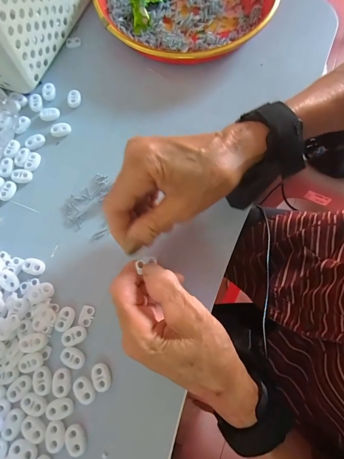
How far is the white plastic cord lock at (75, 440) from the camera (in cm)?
22.7
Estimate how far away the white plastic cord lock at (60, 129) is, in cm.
32.2
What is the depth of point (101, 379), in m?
0.238
